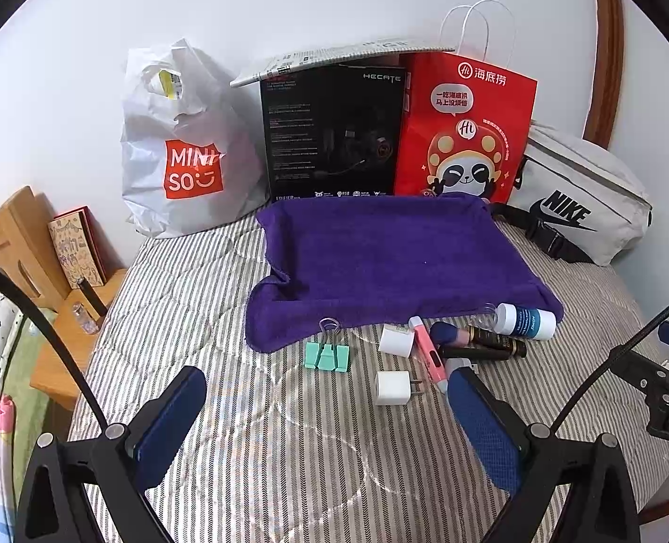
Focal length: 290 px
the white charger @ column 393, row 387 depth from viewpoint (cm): 23
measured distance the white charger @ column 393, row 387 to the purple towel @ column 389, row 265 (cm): 18
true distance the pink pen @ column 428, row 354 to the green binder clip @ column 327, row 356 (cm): 10
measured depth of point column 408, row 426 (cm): 22
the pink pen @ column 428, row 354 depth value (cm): 26
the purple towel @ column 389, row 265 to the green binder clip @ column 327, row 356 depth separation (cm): 10
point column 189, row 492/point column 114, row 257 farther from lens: point column 114, row 257
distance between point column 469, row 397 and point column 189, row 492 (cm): 24
